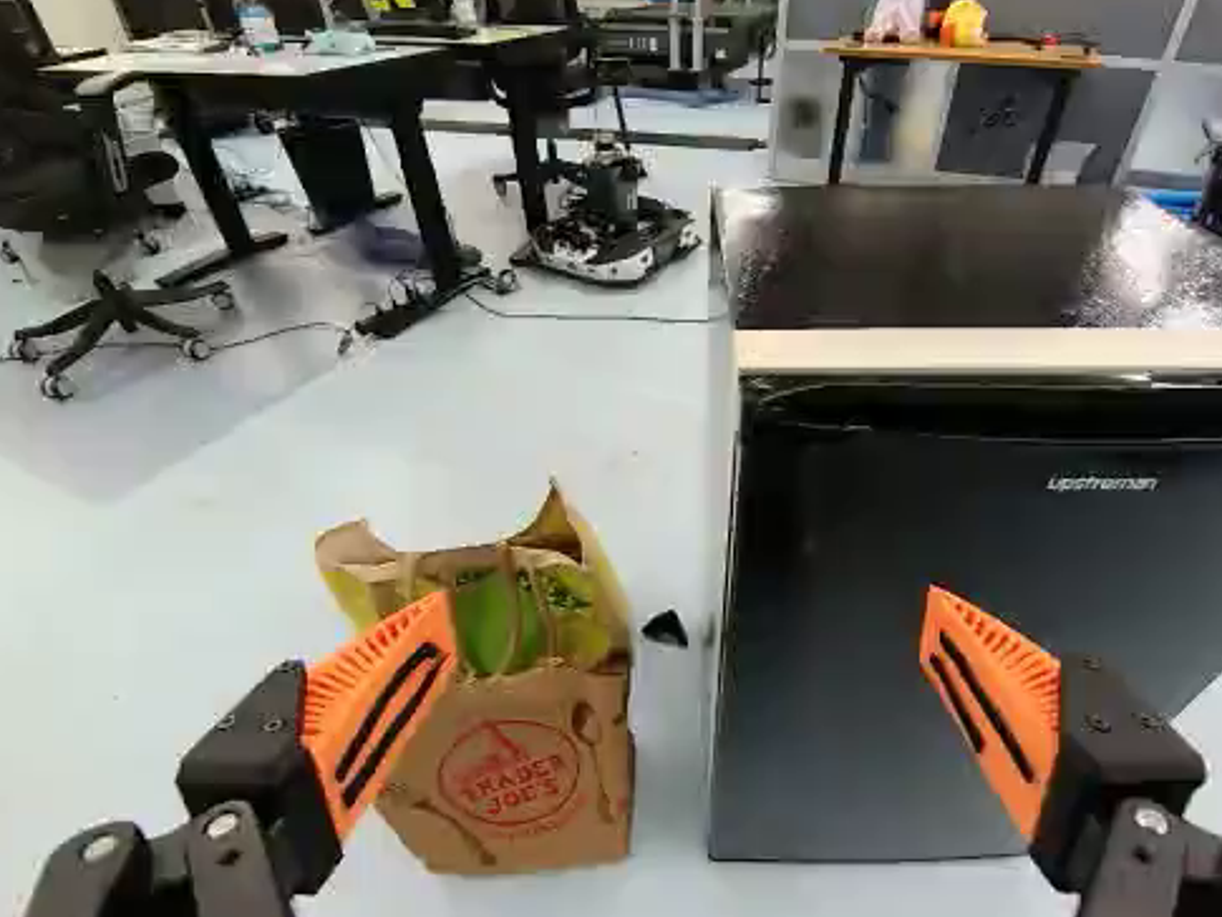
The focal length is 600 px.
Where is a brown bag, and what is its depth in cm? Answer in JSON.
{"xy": [515, 777], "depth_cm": 77.3}
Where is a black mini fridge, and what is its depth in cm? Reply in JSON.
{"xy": [1041, 401], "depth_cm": 35.6}
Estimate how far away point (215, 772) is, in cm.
10.6
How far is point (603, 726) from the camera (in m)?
0.77
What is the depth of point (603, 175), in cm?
232.2
